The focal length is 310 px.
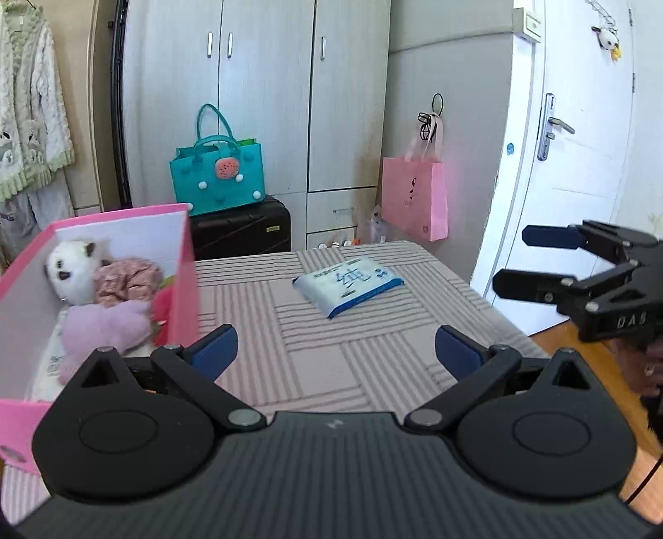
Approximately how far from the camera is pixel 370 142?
4.153 feet

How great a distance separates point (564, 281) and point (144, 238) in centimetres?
41.4

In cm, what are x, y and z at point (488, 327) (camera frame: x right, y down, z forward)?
(19.3, 8.9, 34.4)

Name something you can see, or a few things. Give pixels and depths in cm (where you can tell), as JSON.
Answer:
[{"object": "purple plush", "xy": [104, 332], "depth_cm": 21.3}, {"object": "pink box", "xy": [185, 265]}, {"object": "white door", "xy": [576, 158], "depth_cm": 81.4}, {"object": "teal bag", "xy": [218, 176], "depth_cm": 87.8}, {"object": "striped table", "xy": [315, 365], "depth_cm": 28.3}, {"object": "pink paper bag", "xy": [414, 201], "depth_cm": 103.0}]

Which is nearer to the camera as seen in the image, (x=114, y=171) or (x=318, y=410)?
(x=318, y=410)

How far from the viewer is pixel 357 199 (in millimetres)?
1371

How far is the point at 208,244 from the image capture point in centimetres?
92.3

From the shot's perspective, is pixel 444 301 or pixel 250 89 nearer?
pixel 444 301

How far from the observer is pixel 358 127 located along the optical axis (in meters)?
1.206

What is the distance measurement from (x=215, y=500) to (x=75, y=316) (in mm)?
291

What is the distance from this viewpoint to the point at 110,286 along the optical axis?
0.279 metres

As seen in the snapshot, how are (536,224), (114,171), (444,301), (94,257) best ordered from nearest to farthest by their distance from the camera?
1. (94,257)
2. (444,301)
3. (536,224)
4. (114,171)

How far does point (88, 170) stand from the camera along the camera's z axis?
2.901 feet

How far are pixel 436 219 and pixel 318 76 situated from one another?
2.265 ft

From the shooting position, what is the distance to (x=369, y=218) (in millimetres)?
1372

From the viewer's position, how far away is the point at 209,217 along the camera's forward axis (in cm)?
92.9

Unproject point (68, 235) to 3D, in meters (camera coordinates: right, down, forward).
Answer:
(-0.337, -0.025, 0.283)

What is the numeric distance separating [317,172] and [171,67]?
2.336 ft
